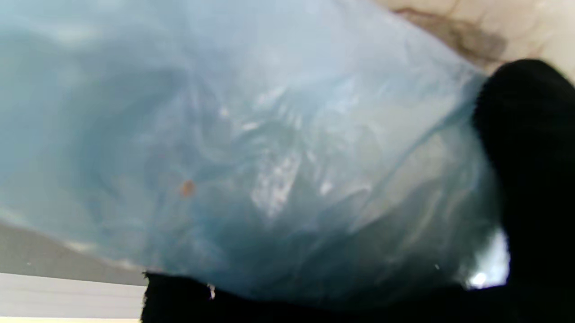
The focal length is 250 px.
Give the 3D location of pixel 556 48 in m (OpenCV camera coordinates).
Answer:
(0.085, -0.036, 0.075)

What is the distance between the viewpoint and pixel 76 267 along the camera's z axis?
0.240 m

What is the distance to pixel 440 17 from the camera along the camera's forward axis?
0.072m

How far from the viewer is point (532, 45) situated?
7.5cm

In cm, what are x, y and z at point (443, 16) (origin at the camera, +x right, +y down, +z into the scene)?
(4.7, -4.3, 7.2)

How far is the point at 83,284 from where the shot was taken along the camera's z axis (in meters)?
0.239

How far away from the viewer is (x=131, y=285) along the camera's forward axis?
26.7 centimetres

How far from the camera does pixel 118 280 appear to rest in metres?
0.260

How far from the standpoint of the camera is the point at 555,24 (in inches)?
2.76

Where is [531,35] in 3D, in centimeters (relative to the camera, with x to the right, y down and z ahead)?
(7.5, -3.9, 7.4)

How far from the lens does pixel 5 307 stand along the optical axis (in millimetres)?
196

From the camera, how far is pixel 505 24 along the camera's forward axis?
7.2 cm
